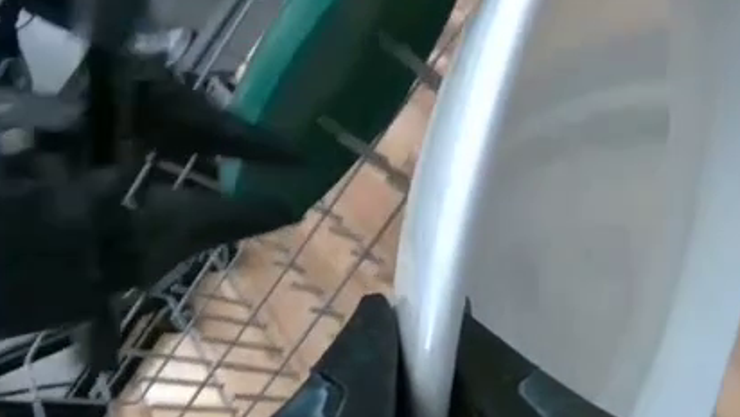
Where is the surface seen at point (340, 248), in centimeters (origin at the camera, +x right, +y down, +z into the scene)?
(-3.1, 4.2, 59.8)

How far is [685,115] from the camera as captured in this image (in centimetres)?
17.5

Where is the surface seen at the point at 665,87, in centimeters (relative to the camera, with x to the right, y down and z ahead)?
(8.3, -3.4, 16.8)

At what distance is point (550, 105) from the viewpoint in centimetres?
14.2

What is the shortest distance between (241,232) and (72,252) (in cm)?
8.9

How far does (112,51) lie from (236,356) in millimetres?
499

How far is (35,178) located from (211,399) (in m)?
0.530

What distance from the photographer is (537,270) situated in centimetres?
14.9

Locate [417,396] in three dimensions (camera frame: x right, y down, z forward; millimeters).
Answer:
(6, 26, 79)

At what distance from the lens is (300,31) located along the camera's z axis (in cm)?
30.3

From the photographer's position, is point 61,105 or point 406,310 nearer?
point 406,310

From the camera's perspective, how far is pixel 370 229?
1.903 feet

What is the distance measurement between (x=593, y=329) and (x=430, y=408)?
104mm

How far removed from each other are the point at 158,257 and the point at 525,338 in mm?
156

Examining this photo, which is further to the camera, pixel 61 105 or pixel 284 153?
pixel 284 153

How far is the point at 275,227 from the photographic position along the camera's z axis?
0.891 feet

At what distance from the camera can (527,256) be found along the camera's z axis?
5.75 inches

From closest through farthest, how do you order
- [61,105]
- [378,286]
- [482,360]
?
[482,360] → [61,105] → [378,286]

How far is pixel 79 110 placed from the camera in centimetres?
20.2

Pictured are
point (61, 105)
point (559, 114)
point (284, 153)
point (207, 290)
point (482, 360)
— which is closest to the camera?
point (482, 360)

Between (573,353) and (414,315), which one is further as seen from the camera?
(573,353)

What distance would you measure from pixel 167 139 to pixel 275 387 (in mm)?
419

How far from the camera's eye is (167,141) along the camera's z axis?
23.1 centimetres
